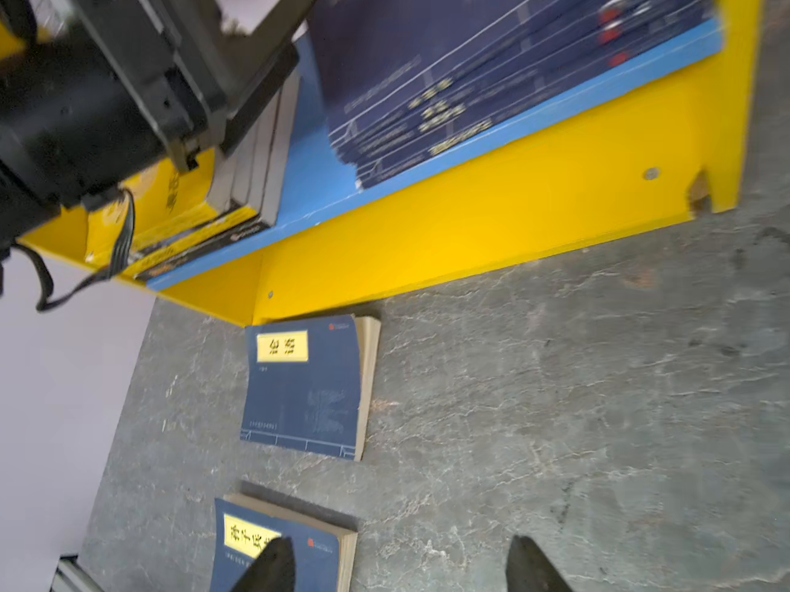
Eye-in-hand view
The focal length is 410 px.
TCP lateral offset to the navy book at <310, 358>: Left 9 cm
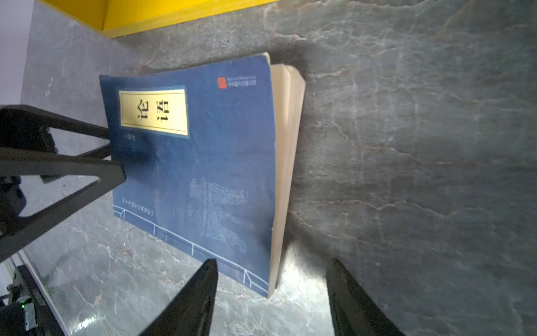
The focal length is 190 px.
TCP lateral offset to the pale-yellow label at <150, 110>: Left 9 cm
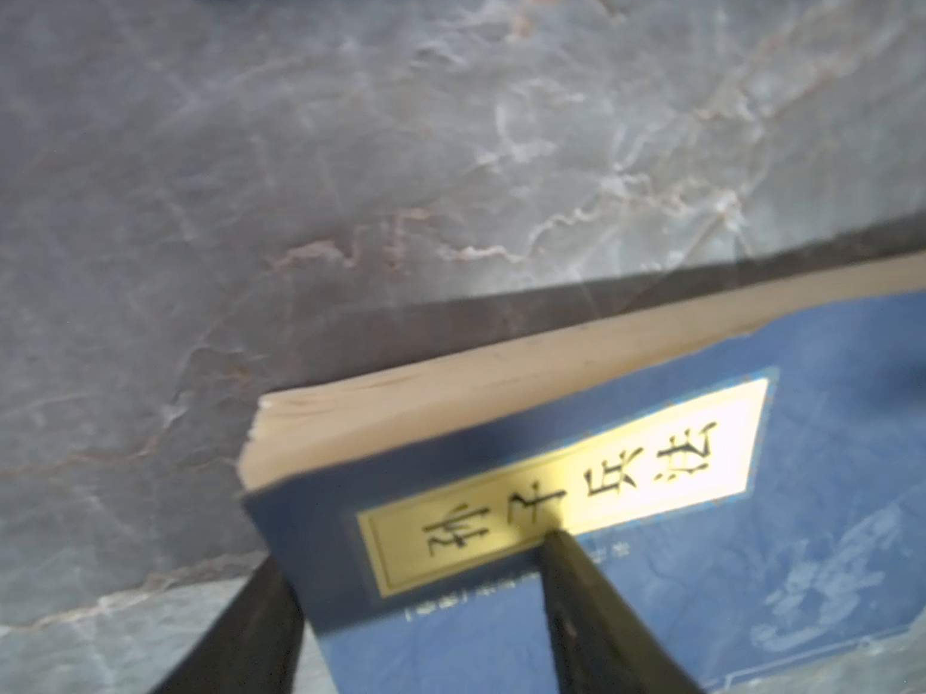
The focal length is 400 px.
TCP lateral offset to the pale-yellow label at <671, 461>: Right 5 cm
